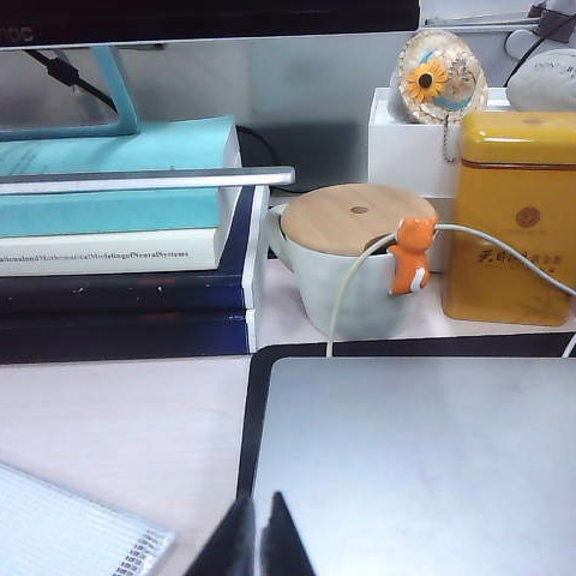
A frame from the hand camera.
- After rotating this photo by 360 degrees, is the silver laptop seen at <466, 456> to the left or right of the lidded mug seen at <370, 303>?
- right
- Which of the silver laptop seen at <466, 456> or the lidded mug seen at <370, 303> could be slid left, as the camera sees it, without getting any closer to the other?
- the lidded mug
